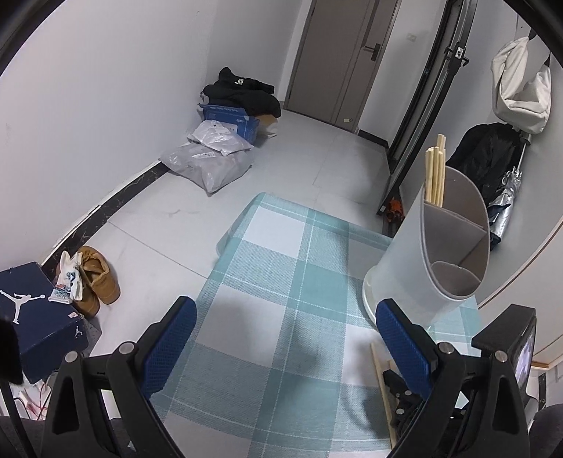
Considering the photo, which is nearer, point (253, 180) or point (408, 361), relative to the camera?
point (408, 361)

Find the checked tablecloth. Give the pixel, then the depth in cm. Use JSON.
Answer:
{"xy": [284, 282], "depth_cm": 25.5}

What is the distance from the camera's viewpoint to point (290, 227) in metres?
0.324

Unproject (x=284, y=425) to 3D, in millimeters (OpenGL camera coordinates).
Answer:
(2, -169, -141)

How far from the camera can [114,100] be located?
55.7 cm

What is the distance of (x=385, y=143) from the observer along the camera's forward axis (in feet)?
7.257

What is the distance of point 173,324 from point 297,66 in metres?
2.667

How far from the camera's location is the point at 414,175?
3.745 ft

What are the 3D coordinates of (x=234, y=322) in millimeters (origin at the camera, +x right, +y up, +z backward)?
(-46, -92, -206)

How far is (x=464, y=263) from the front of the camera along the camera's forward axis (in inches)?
7.87

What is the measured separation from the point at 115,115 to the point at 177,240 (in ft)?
1.842

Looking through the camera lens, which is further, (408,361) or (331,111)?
(331,111)

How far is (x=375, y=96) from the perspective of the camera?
1.953 meters

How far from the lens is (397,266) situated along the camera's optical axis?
7.82 inches

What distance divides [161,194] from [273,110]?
87.0 cm

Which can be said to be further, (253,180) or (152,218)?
(253,180)

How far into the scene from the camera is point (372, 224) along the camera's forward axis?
1118mm

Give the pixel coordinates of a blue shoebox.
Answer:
(31, 312)

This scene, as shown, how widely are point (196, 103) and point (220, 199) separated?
1.929 feet
